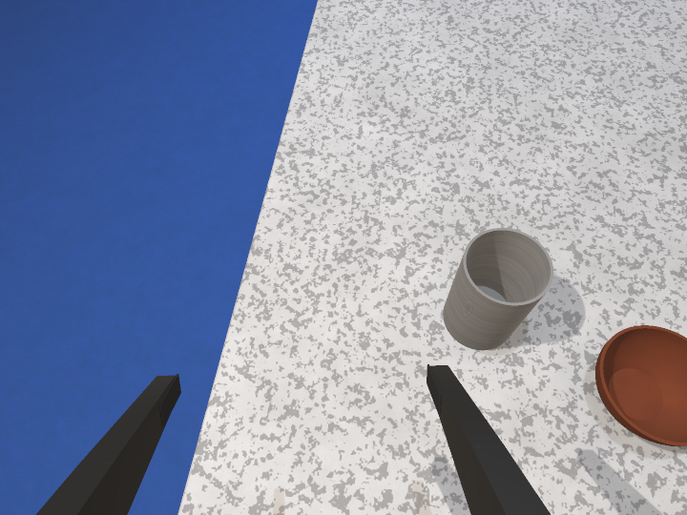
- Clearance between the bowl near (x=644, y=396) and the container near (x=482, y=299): 6.2 cm
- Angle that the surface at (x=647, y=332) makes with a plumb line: 12 degrees
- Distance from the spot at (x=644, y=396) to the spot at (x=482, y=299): 18.1 cm
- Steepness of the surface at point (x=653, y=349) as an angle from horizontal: 58 degrees
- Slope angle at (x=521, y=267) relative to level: 90 degrees
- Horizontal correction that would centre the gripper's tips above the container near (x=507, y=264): 17.6 cm
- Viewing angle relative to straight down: 29 degrees
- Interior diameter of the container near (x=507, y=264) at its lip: 6.1 cm
